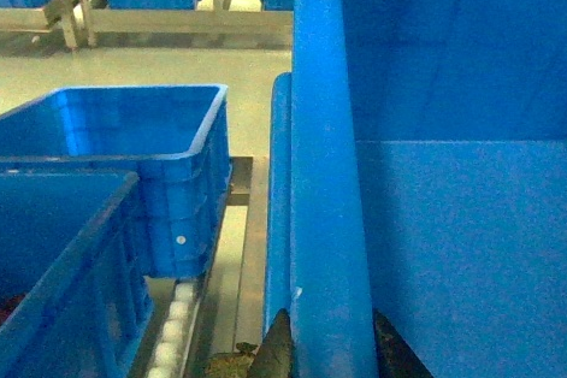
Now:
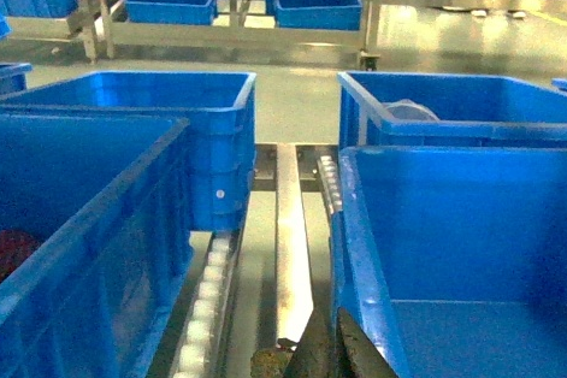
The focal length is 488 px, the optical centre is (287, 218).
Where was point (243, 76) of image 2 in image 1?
[214, 89]
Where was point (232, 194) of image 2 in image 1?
[195, 239]
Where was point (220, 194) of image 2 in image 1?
[181, 240]
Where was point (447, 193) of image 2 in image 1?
hidden
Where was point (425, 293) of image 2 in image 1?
hidden
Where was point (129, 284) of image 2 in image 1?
out of view
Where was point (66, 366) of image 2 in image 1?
out of view
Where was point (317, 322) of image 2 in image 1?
on the gripper
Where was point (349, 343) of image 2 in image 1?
on the gripper
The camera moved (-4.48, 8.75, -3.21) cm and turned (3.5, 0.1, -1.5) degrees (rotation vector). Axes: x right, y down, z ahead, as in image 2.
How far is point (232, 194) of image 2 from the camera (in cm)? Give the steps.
Same point in image 1: (195, 239)
Lens distortion: small
Without the rotation = (195, 239) rotated by (-3.5, -0.1, 1.5) degrees = (193, 267)
Parallax in y = 267 − 194 = 73 px
Pixels from centre = 267 − 218 = 49 px
Depth = (focal length × move down − pixels from centre × move ahead) / parallax = (488 × 8.75 − 49 × (-3.21)) / 73 = (4270 − (-157.29)) / 73 = 4427.29 / 73 = 60.6 cm
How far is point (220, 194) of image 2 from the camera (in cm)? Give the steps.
Same point in image 1: (181, 240)
Lens distortion: small
Without the rotation = (181, 240) rotated by (-3.5, -0.1, 1.5) degrees = (179, 267)
Parallax in y = 267 − 194 = 73 px
Pixels from centre = 267 − 218 = 49 px
Depth = (focal length × move down − pixels from centre × move ahead) / parallax = (488 × 8.75 − 49 × (-3.21)) / 73 = (4270 − (-157.29)) / 73 = 4427.29 / 73 = 60.6 cm
